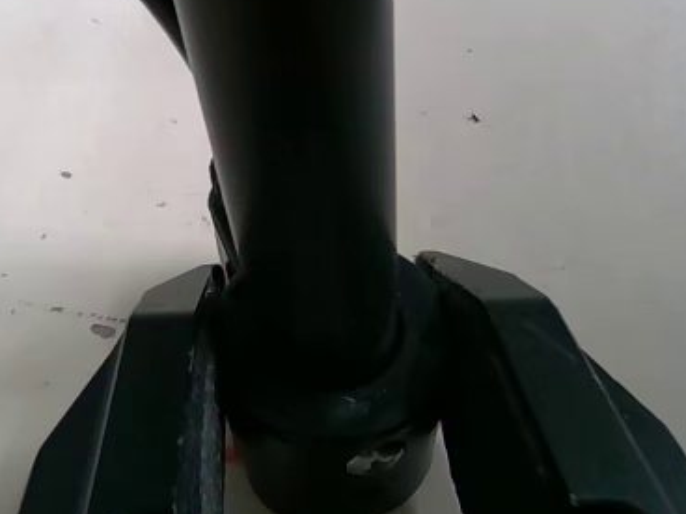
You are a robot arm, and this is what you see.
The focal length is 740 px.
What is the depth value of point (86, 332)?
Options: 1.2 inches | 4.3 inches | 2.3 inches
4.3 inches
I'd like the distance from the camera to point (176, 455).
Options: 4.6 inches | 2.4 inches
2.4 inches
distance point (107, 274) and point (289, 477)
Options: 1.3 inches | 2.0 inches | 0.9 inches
2.0 inches
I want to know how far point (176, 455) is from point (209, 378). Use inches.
0.5 inches
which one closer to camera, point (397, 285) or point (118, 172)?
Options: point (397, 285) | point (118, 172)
point (397, 285)
